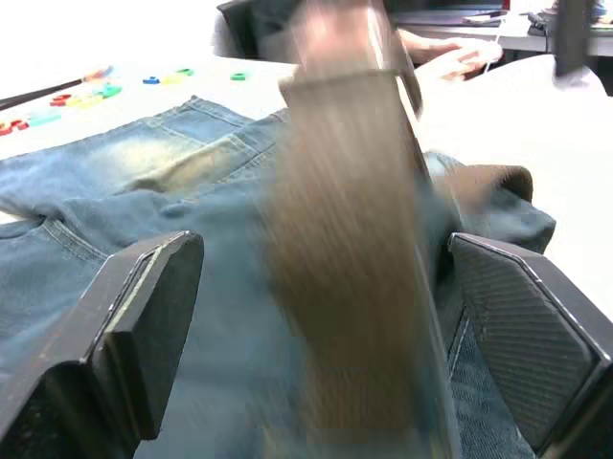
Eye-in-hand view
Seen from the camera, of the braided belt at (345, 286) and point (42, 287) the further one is point (42, 287).
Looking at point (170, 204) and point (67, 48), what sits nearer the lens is point (170, 204).
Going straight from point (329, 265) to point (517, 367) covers 4.8 cm.
